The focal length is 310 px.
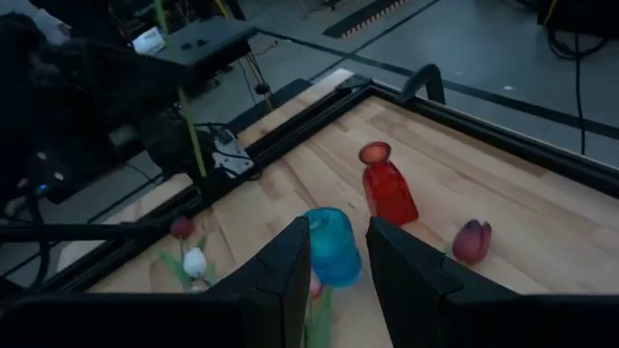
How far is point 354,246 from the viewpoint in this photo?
0.34 metres

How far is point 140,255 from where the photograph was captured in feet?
1.82

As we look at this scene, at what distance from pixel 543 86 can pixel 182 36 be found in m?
1.78

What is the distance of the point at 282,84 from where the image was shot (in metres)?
2.90

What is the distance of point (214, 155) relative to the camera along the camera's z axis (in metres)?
0.61

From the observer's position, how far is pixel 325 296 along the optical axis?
34.4 cm

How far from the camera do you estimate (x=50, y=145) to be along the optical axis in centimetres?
23.8

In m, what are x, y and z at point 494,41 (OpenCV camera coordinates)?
(1.245, -0.920, 2.121)

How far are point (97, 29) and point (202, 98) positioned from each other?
3117 millimetres

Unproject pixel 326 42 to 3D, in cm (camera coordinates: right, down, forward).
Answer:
(14.4, -138.1, 322.9)

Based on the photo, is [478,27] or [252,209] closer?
[252,209]

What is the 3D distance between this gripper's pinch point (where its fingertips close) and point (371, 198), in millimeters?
284

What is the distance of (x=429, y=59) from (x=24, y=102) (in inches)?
96.13

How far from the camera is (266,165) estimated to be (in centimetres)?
59.9

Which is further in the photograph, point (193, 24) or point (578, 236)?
point (193, 24)

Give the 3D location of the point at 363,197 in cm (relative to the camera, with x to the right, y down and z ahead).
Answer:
(7.4, 3.2, 45.7)

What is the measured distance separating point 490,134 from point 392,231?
0.41 metres

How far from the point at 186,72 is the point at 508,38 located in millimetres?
2455

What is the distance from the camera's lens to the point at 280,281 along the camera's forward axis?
62mm

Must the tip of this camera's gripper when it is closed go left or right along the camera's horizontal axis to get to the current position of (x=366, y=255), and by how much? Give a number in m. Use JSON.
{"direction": "right", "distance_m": 0.056}

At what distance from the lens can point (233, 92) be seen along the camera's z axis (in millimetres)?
3130

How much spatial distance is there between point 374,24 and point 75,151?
329.5cm

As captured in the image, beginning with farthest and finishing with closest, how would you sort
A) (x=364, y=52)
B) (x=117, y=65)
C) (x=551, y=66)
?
(x=364, y=52) > (x=551, y=66) > (x=117, y=65)

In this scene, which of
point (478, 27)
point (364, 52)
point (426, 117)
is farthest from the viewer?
point (364, 52)

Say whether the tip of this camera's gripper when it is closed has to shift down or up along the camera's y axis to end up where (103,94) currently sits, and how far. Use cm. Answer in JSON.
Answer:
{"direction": "up", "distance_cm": 8.3}

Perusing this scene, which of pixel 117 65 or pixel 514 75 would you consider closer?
pixel 117 65

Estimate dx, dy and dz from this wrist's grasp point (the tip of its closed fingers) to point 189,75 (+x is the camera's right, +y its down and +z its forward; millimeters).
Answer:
(-117, -105, 160)
